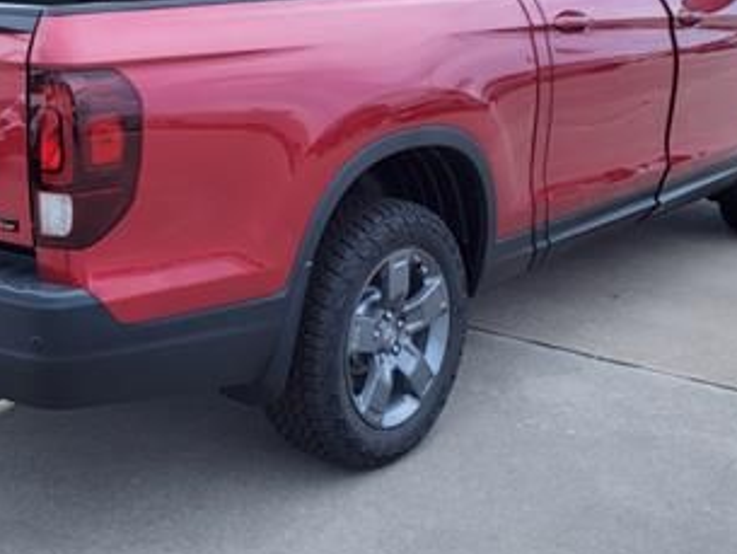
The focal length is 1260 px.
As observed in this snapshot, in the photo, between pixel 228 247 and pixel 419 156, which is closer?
pixel 228 247

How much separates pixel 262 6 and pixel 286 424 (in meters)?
1.19

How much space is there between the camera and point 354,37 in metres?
3.33

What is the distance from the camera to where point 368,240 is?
3.46 meters

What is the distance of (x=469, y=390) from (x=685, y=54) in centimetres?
164

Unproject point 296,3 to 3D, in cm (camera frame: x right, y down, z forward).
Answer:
(-18, -70, 319)

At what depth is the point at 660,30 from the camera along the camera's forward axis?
482cm

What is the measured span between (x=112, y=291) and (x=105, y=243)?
0.11 meters

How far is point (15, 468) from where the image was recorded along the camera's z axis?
3799 mm

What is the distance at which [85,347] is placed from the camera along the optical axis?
2.76m

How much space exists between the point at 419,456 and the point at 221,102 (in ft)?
4.77

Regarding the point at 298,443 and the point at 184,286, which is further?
the point at 298,443

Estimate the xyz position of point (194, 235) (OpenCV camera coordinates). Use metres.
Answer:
(-0.41, -0.10, 2.94)

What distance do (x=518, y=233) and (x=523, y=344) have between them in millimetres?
805

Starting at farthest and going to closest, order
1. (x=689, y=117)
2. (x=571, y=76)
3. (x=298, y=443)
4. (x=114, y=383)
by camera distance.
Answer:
(x=689, y=117) > (x=571, y=76) > (x=298, y=443) > (x=114, y=383)

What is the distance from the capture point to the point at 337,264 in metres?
3.40

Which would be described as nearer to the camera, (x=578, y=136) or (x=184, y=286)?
(x=184, y=286)

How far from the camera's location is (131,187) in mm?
2765

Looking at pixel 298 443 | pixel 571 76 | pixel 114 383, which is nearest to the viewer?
pixel 114 383

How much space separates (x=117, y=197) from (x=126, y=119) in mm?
173

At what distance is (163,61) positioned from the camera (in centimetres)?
279

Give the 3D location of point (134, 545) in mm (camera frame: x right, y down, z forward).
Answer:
(-626, 716, 3356)

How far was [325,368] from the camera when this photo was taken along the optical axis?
342cm
